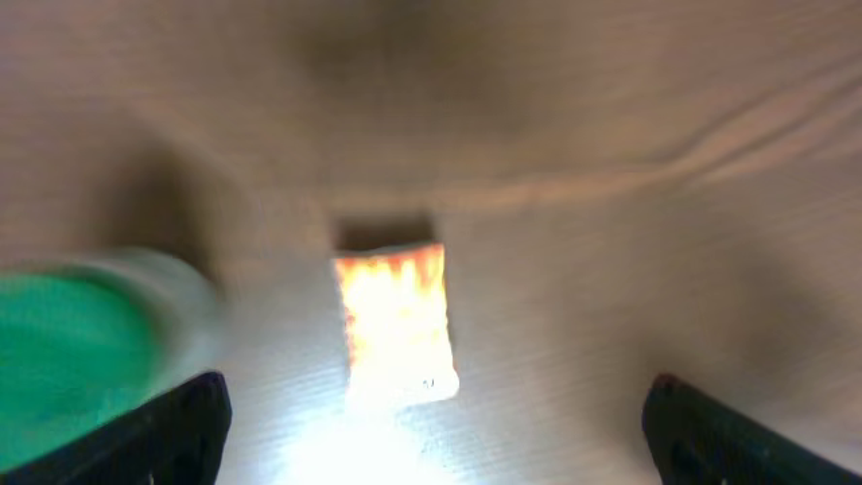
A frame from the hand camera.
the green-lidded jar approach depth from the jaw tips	0.038 m
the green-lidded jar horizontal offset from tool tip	0.097 m left
